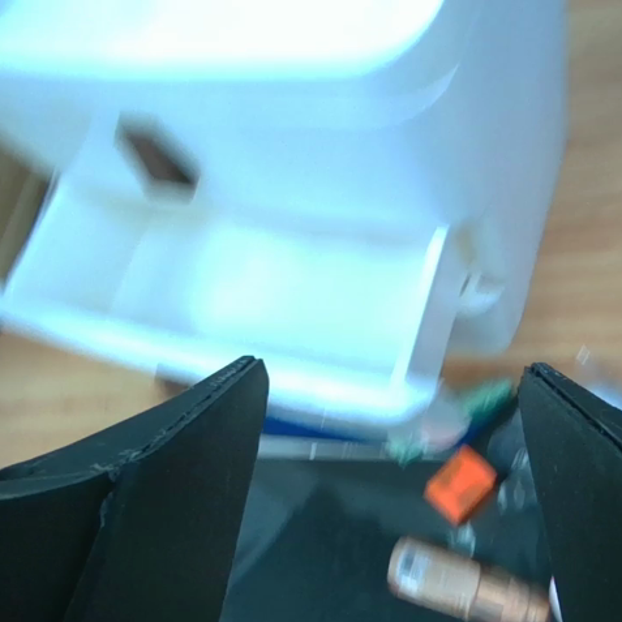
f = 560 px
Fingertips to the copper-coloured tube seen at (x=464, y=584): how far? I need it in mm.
194 mm
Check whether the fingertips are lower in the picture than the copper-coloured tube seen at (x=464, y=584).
no
